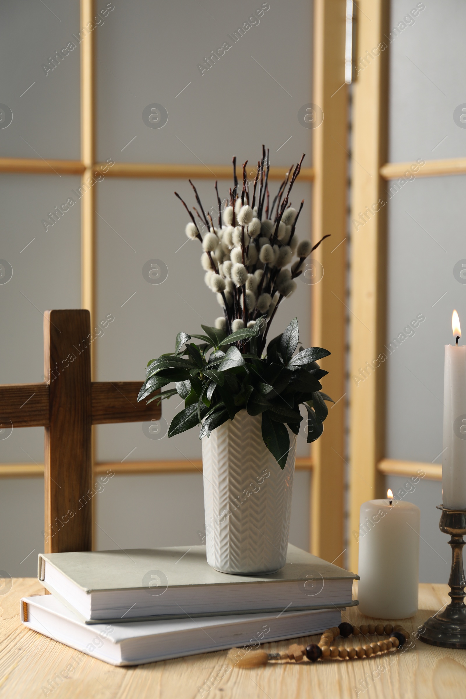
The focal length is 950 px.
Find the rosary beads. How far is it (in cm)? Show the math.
Location: (328, 647)
Endpoints: (230, 660), (408, 634)
Span in pixels = √((408 − 230)² + (660 − 634)²) = 180 px
True span ≈ 13.6 cm
Depth = focal length × true span / span in pixels = 950 × 13.6 / 180 = 71.8 cm
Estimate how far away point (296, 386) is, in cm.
77.1
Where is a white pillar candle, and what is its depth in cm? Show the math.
Location: (388, 559)
Endpoints: (388, 618), (390, 491)
Span in pixels = √((390 − 388)² + (618 − 491)²) = 127 px
True span ≈ 10.6 cm
Depth = focal length × true span / span in pixels = 950 × 10.6 / 127 = 79.3 cm
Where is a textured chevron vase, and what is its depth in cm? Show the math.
Location: (245, 498)
Endpoints: (241, 410), (251, 572)
Span in pixels = √((251 − 241)² + (572 − 410)²) = 162 px
True span ≈ 13.3 cm
Depth = focal length × true span / span in pixels = 950 × 13.3 / 162 = 78.0 cm
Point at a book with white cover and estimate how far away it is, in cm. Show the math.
Location: (186, 586)
Endpoints: (40, 580), (351, 589)
Span in pixels = √((351 − 40)² + (589 − 580)²) = 311 px
True span ≈ 24.7 cm
Depth = focal length × true span / span in pixels = 950 × 24.7 / 311 = 75.5 cm
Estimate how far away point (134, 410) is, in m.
0.881
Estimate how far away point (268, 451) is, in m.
0.777
